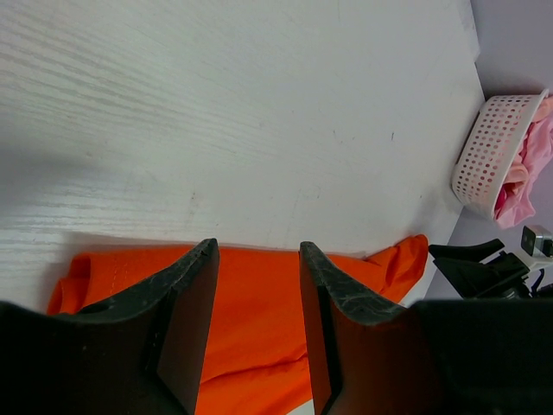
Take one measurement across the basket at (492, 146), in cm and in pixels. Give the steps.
Real size ~ 8.7 cm
Opposite edges: (470, 134), (516, 153)
Size in the image = sqrt((516 - 470)**2 + (153 - 134)**2) = 50 px
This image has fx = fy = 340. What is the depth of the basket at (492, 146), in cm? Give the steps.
Depth = focal length * real size / size in the image = 340 * 8.7 / 50 = 59.2 cm
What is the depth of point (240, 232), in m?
0.257
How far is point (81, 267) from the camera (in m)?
0.167
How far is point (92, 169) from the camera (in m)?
0.161
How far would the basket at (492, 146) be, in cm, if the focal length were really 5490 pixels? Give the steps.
Depth = focal length * real size / size in the image = 5490 * 8.7 / 50 = 955.3 cm
